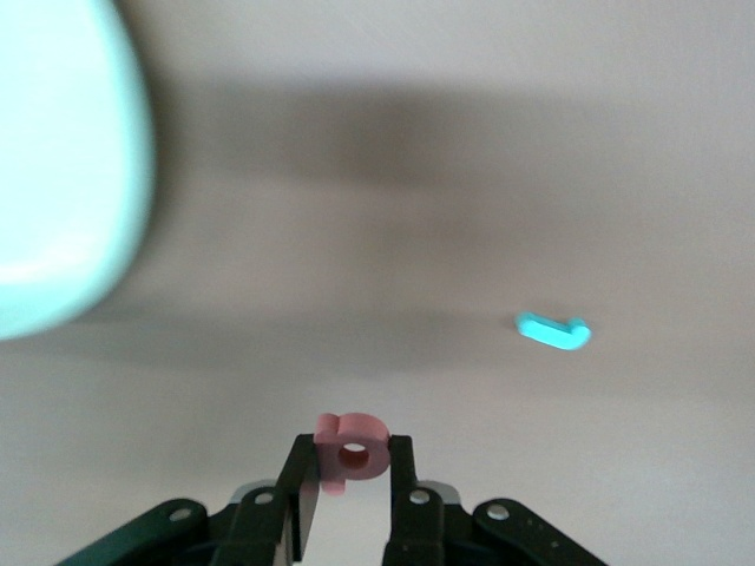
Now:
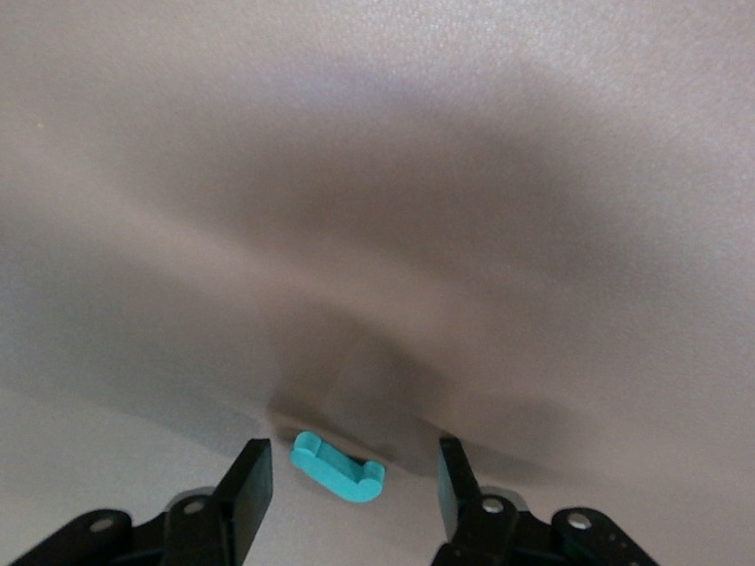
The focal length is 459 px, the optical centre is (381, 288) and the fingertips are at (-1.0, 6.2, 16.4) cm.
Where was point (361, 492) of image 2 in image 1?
[576, 337]
